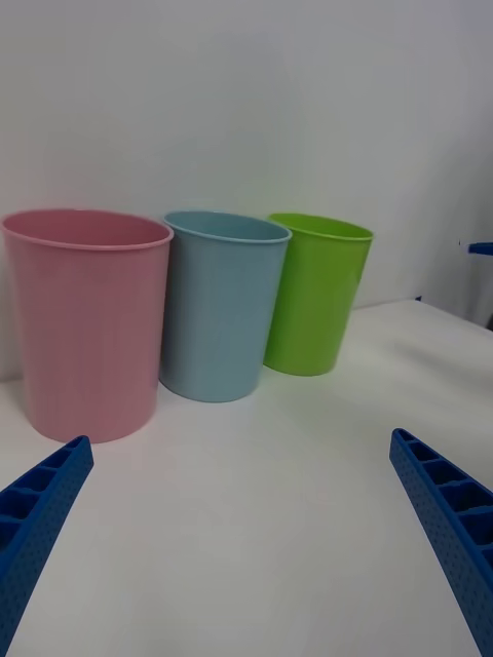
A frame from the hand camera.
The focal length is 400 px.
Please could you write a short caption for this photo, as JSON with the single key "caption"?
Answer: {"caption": "Pink, light blue and green bins lined up in a row"}
Can you estimate how far the spot at [450, 294] is from the light blue bin at [223, 302], in cm? A rough figure will do. Reply in plain English.
Answer: That's roughly 95 cm.
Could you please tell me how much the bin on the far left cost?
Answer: Sorry, the photo can't show that.
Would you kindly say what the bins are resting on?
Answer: A flat white surface
What distance separates the spot at [90, 50] from the camera, in cm? A rough figure will do. Reply in plain English.
Answer: The camera is 43 cm from the spot at [90, 50].
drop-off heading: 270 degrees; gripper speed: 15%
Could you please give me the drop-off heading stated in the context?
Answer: 270 degrees
